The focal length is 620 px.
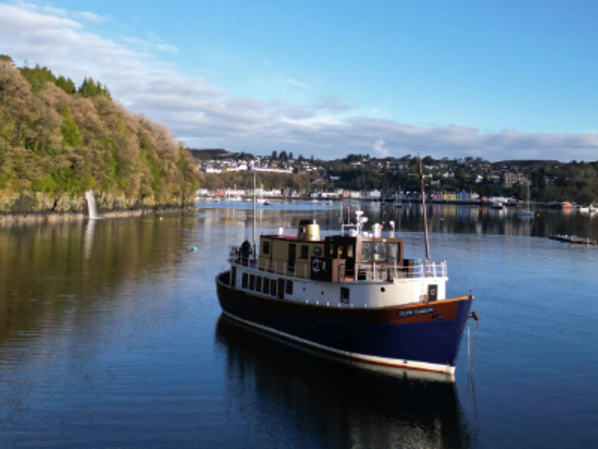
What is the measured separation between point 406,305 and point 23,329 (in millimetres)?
20702

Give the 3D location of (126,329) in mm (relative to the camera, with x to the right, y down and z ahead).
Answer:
(-9579, 5851, 34450)

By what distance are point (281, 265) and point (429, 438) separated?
14.3m

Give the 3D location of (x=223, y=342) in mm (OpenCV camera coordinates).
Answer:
(-4013, 6251, 32918)

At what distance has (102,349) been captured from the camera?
98.9ft

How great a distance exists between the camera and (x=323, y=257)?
3121 cm

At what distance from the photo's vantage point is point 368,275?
96.9ft

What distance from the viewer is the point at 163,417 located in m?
21.7

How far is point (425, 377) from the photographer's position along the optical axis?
90.1 ft

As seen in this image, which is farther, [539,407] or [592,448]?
[539,407]

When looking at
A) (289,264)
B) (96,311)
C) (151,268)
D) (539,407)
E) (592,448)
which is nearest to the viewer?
(592,448)

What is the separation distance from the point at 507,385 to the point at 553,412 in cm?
322

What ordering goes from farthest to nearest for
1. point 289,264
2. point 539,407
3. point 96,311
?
1. point 96,311
2. point 289,264
3. point 539,407

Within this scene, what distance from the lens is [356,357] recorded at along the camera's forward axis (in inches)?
1162

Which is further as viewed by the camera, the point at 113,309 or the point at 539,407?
the point at 113,309

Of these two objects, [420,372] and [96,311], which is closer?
[420,372]

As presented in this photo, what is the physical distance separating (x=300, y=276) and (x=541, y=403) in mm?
12684

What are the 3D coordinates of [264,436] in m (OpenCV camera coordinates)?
(-1.17, 7.15, 21.01)

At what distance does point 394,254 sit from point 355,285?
10.6 ft

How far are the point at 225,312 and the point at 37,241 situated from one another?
49252 mm

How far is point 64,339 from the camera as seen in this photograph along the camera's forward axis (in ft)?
105

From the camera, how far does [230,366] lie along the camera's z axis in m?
28.7

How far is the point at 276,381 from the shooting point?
27.0 meters
